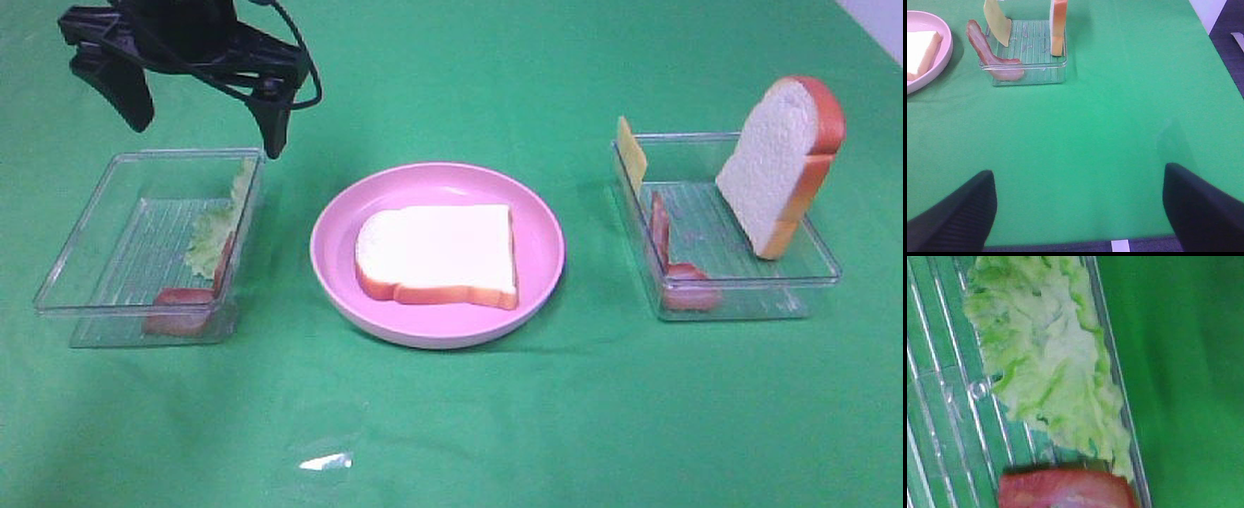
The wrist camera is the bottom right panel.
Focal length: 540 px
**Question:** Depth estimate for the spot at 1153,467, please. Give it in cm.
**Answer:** About 25.4 centimetres

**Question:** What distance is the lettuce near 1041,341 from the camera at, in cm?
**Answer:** About 23.8 centimetres

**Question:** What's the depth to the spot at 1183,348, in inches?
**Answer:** About 9.3 inches

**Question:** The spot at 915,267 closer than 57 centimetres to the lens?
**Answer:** Yes

